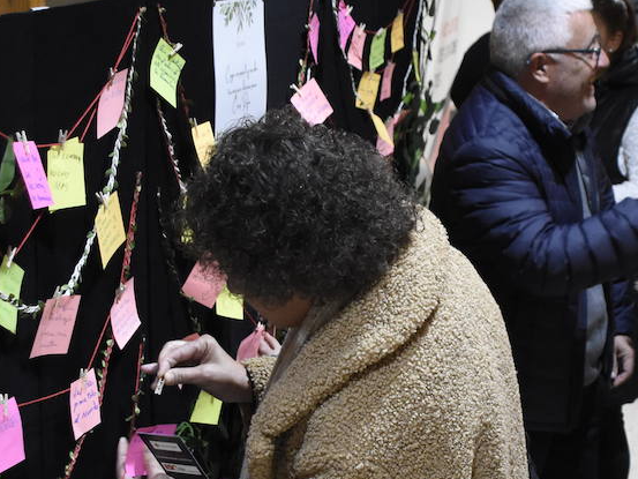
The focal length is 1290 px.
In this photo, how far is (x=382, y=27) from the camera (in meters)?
3.01

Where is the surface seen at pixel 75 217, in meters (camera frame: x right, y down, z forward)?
(-0.29, -0.02, 1.63)

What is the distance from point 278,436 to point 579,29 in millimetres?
1400

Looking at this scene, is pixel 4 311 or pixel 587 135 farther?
pixel 587 135

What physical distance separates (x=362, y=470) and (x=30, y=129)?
1.75 feet

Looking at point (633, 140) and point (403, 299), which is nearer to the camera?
point (403, 299)

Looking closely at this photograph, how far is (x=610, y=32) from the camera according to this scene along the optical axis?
371 cm

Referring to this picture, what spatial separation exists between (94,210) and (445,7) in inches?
135

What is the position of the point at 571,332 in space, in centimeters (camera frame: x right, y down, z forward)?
(55, 20, 279)

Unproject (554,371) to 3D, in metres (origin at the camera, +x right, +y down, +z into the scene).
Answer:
(0.52, 0.29, 2.80)

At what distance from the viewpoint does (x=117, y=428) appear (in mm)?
1804

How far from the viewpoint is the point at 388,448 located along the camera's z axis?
150 centimetres

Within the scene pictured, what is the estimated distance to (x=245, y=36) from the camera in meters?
2.14

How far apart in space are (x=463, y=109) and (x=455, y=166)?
0.17 m

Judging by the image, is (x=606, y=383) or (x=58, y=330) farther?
(x=606, y=383)

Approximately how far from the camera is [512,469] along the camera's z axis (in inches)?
67.3

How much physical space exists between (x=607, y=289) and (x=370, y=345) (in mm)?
1629

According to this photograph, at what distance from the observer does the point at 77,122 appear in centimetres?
162

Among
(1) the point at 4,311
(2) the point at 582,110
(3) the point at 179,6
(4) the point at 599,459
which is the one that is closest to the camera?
(1) the point at 4,311

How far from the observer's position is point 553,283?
8.54ft

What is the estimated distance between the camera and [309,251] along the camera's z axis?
4.97ft

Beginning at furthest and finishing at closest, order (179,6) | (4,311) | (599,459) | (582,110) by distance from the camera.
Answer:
(599,459)
(582,110)
(179,6)
(4,311)

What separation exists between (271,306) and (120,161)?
0.31 metres
